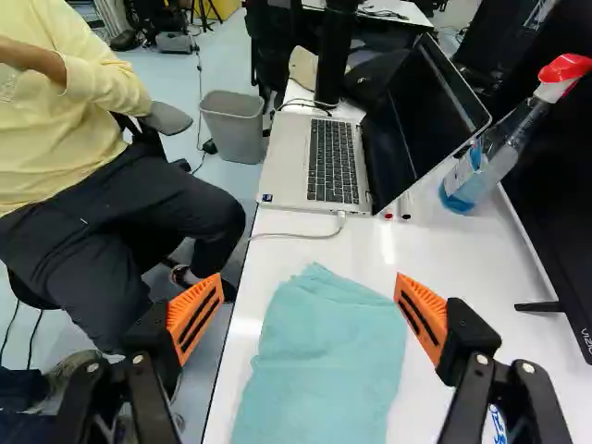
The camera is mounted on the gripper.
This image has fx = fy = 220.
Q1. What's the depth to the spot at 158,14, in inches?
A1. 87.8 in.

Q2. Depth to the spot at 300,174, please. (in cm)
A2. 46.0 cm.

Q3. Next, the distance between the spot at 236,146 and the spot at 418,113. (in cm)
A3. 130.1 cm.

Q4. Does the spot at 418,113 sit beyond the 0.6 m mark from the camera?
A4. No.

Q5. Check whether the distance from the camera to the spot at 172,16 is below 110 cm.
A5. No.

